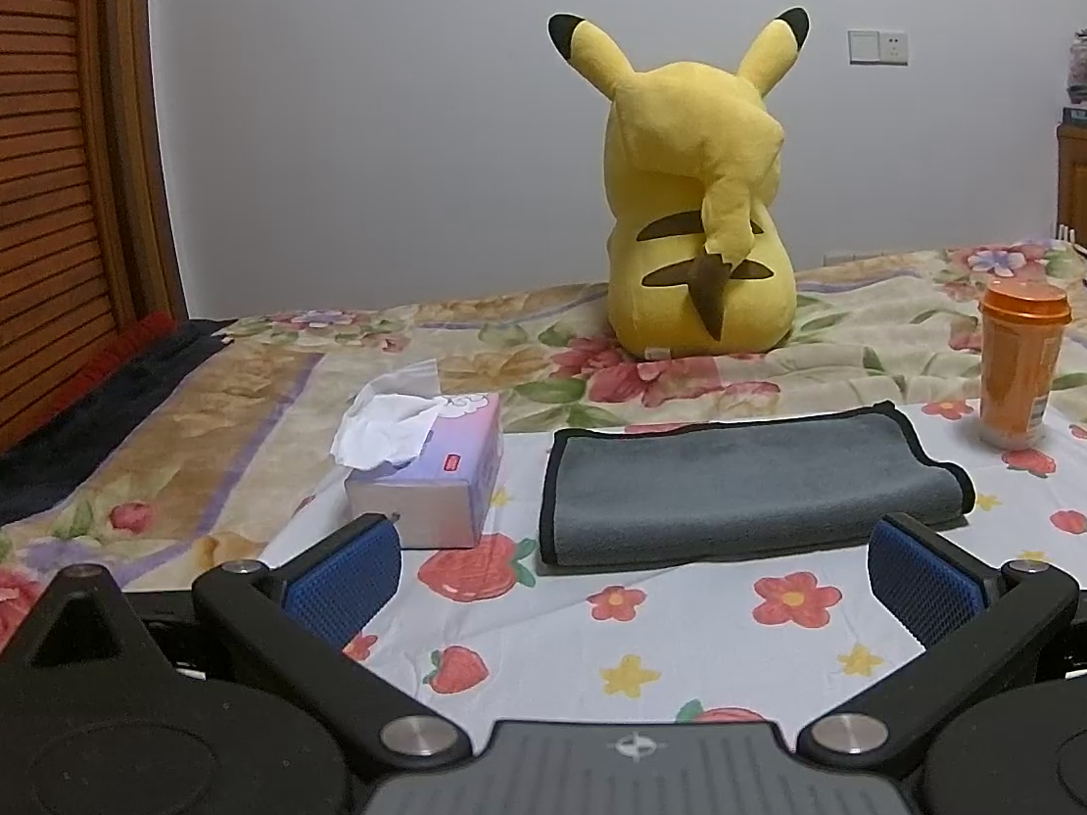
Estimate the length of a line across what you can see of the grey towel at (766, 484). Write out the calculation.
True size ≈ 30.1 cm
Opposite edges: (543, 503), (961, 468)
Size in pixels = sqrt((961 - 543)^2 + (503 - 468)^2) = 419 px
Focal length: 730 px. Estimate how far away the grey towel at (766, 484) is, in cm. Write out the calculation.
Distance from the camera = focal length * true size / size in pixels = 730 * 30.1 / 419 = 52.4 cm
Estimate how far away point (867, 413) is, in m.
0.633
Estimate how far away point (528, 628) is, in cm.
40.1
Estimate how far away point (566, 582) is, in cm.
44.2
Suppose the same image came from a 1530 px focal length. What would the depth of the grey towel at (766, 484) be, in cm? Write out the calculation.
Distance from the camera = focal length * true size / size in pixels = 1530 * 30.1 / 419 = 109.9 cm
